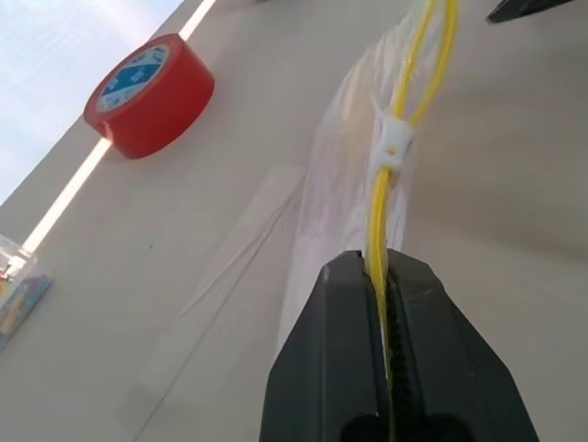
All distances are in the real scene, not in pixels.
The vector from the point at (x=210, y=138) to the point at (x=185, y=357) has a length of 0.182 meters.
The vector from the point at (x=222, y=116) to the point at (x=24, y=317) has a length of 0.208 meters.
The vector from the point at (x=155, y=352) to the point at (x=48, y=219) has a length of 0.248 meters.
